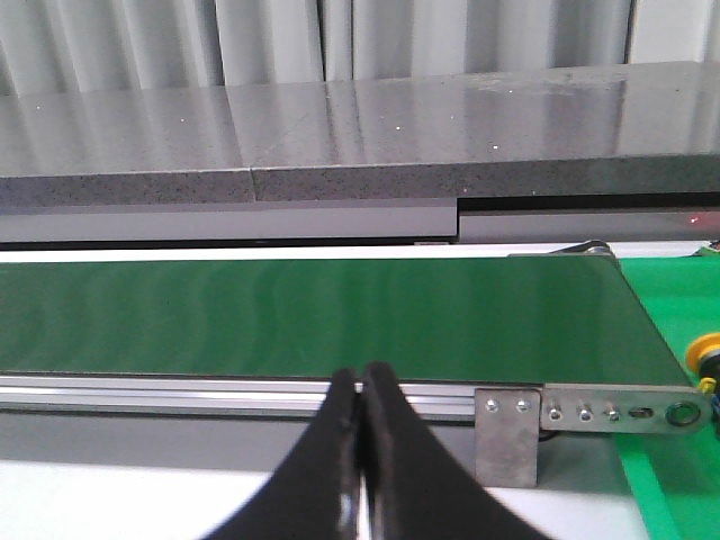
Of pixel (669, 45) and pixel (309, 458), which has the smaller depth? Pixel (309, 458).
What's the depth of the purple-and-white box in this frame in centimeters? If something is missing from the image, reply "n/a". n/a
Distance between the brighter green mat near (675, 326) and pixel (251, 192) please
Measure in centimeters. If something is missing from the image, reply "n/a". ~42.0 centimeters
